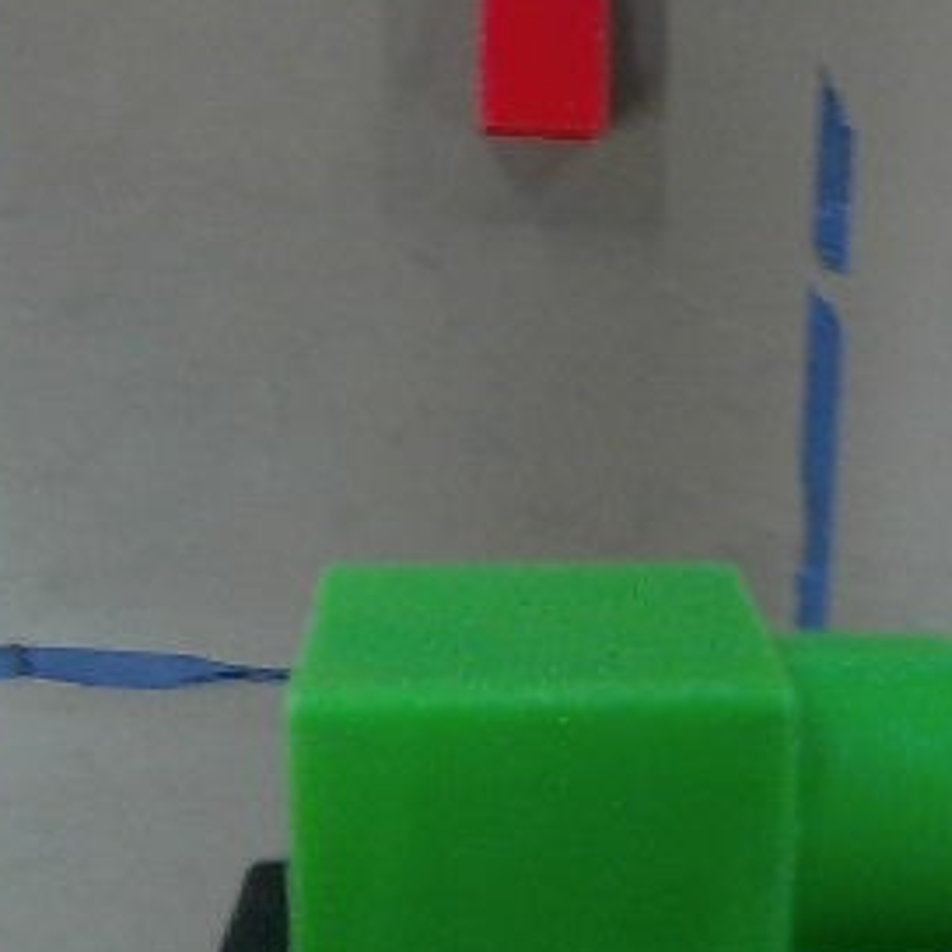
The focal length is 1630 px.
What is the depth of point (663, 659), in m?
0.126
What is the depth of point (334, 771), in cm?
12.1
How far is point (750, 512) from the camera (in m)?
0.440
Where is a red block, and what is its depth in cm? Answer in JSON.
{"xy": [540, 82], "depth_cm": 40.0}
